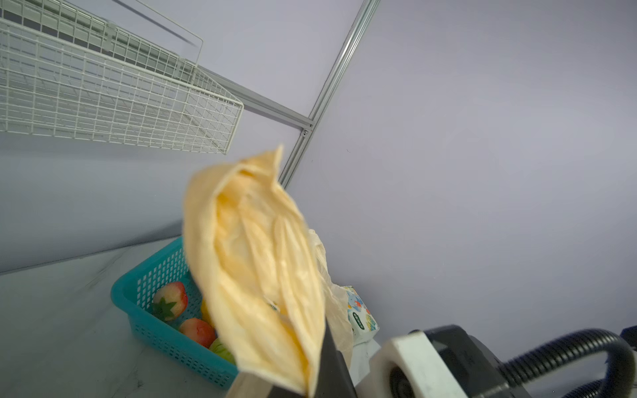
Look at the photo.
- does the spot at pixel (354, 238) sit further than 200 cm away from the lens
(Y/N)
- N.
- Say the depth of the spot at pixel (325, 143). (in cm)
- The spot at pixel (325, 143) sits about 77.3 cm away.
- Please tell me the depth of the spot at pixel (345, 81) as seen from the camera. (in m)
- About 0.725 m.
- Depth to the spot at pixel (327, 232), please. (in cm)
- Roughly 79.1 cm from the viewpoint.
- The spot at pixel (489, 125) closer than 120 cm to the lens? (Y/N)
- Y.
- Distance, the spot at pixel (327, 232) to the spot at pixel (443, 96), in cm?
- ~51.3 cm
